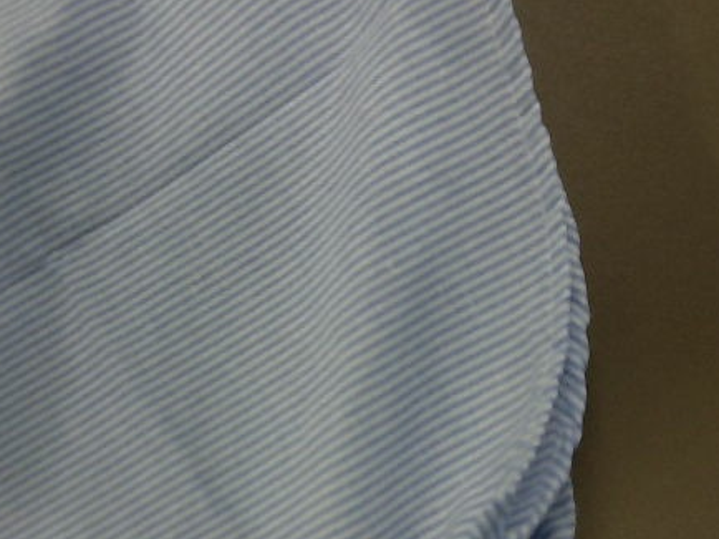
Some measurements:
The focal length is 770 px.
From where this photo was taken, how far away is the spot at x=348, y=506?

Approximately 168 mm.

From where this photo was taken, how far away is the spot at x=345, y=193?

Approximately 179 mm.

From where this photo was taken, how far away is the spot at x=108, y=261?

Approximately 191 mm.

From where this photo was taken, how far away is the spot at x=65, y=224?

Approximately 192 mm.

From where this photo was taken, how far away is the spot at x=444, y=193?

Approximately 171 mm.

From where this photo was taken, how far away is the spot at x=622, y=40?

Approximately 192 mm.

